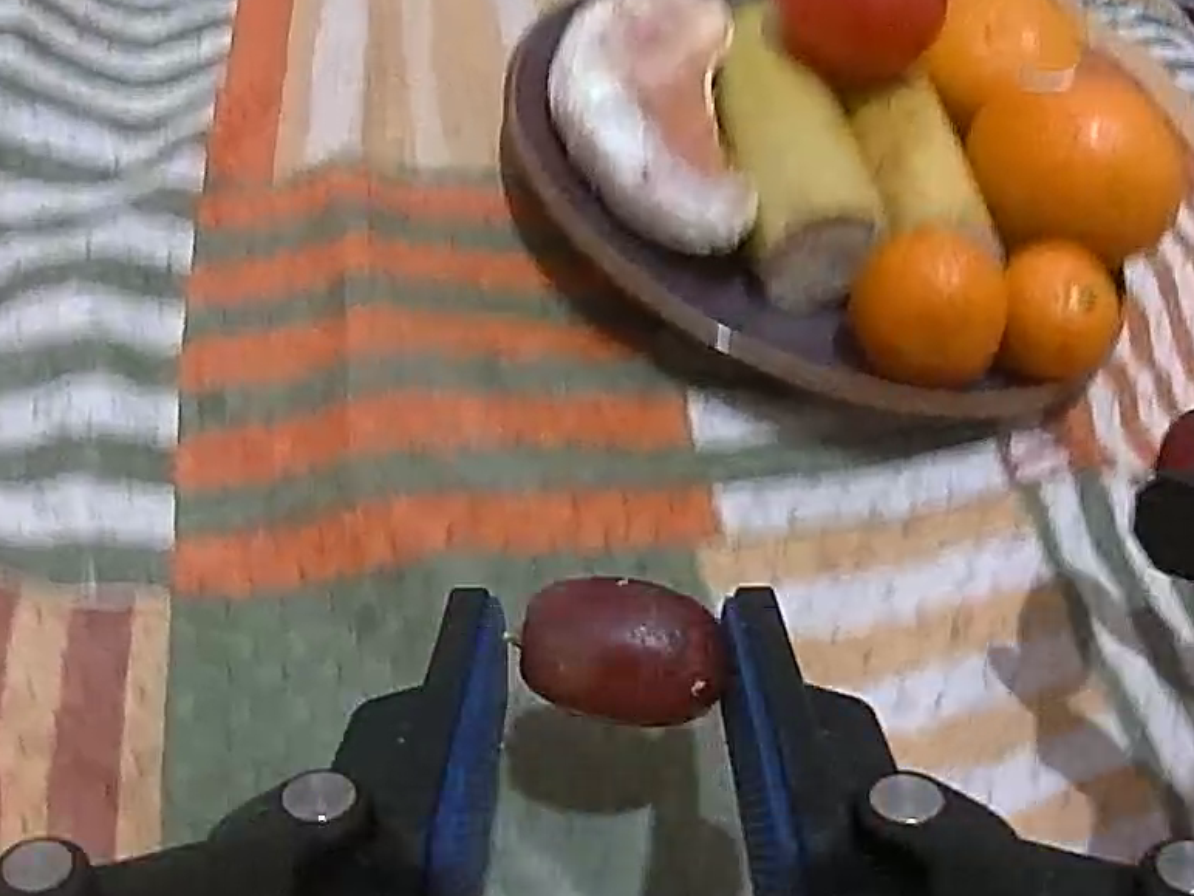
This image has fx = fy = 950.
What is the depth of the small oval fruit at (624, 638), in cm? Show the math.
True span ≈ 1.8 cm
Edge pixels: (607, 719), (638, 579)
Apparent span = √((638 - 607)² + (719 - 579)²) = 143 px
Distance from the camera = focal length × true span / apparent span = 950 × 1.8 / 143 = 12.0 cm
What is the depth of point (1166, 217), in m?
0.23
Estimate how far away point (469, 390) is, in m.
0.20
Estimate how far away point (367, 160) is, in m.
0.24
